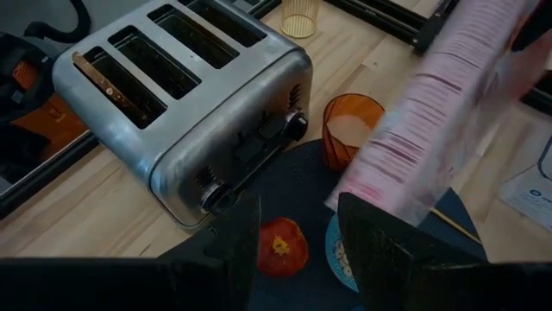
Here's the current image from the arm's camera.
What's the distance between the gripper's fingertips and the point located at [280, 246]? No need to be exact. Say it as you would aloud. Two hundred forty-two millimetres
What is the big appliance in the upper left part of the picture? A toaster
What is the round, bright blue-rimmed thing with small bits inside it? A bowl
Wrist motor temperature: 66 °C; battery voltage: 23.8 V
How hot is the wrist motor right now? 66 °C
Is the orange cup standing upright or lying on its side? Upright
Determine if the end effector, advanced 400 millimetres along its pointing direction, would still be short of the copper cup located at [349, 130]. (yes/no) No
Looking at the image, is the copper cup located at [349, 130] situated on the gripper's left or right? Right
